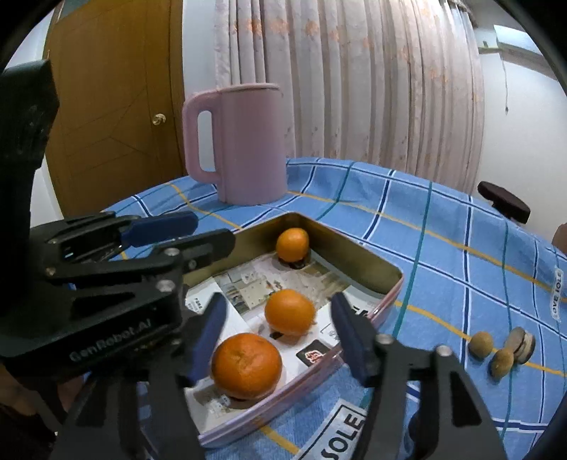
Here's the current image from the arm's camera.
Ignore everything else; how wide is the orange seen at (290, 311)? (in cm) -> I'd put it at 3.9 centimeters.
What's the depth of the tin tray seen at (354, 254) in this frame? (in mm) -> Roughly 196 millimeters.
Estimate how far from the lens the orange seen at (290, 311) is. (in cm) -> Maybe 15.1 centimeters.
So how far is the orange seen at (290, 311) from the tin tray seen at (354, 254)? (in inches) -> About 3.4 inches.
